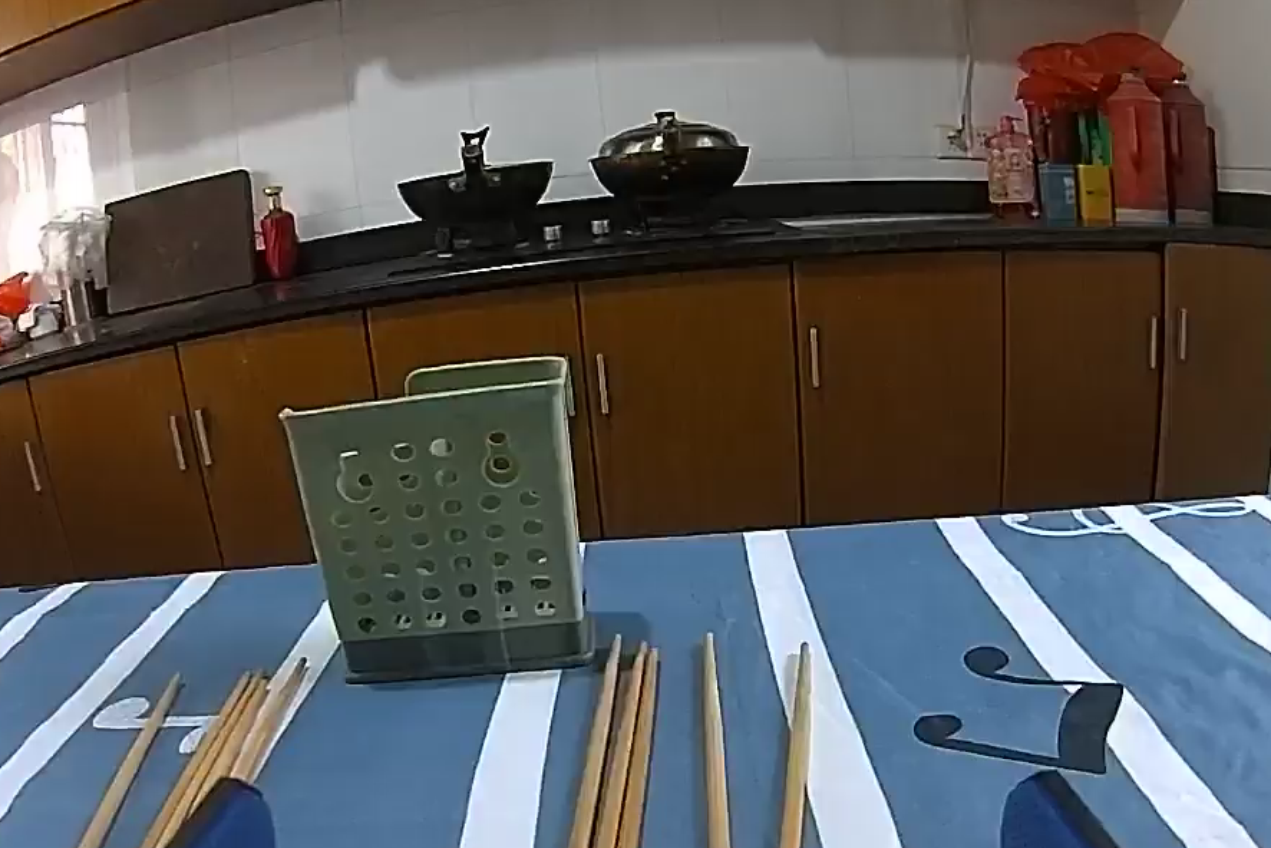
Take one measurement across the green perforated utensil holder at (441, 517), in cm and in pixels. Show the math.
Actual size ≈ 12.8 cm
Opposite edges: (311, 534), (574, 509)
Size in pixels = √((574 - 311)² + (534 - 509)²) = 264 px
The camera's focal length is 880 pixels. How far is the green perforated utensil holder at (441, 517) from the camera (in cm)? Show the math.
Distance = focal length × actual size / size in pixels = 880 × 12.8 / 264 = 42.7 cm
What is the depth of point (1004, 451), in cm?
162.9
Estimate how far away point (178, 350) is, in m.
1.46
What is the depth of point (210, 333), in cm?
145.2
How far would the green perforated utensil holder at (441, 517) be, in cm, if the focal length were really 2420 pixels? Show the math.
Distance = focal length × actual size / size in pixels = 2420 × 12.8 / 264 = 117.3 cm
